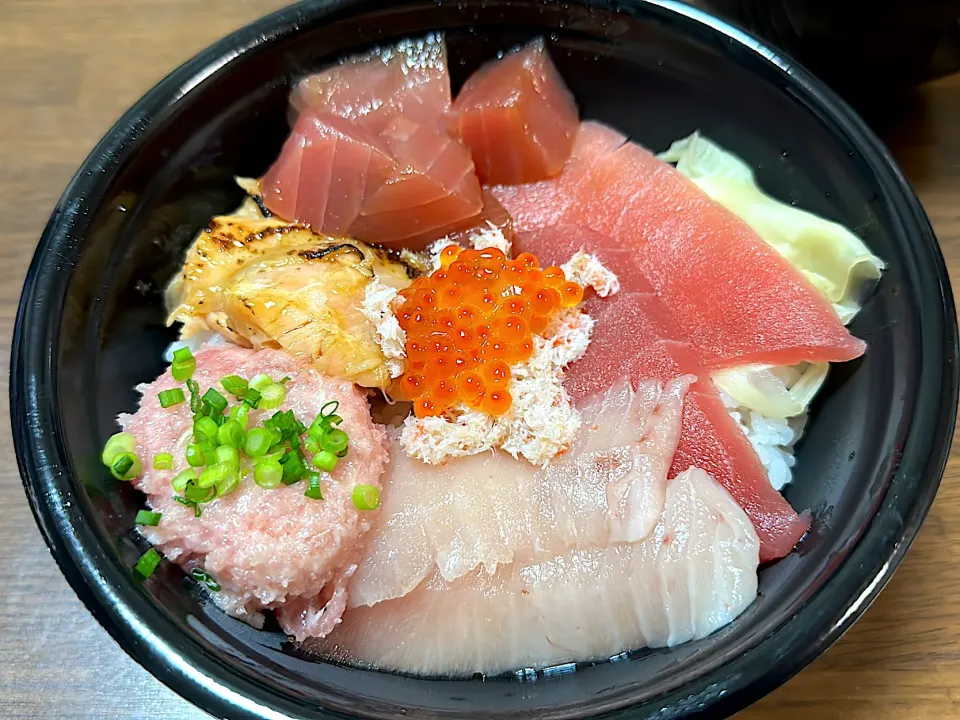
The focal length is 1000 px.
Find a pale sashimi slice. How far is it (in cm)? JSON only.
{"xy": [572, 600], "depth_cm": 18.0}
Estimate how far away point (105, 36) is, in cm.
26.9
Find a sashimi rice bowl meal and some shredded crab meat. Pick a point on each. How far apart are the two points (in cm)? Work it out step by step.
Sashimi rice bowl meal: pixel (486, 376), depth ≈ 19.2 cm
Shredded crab meat: pixel (528, 411), depth ≈ 19.1 cm
Difference in the image plane ≈ 1.0 cm
Depth difference = 19.2 − 19.1 = 0.1 cm
Straight-line distance = √(difference in the image plane² + depth difference²) = √(1.0² + 0.1²) = 1.0 cm
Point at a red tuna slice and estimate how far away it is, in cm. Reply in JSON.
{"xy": [667, 358], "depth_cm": 19.7}
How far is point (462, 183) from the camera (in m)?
0.209
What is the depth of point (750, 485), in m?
0.189
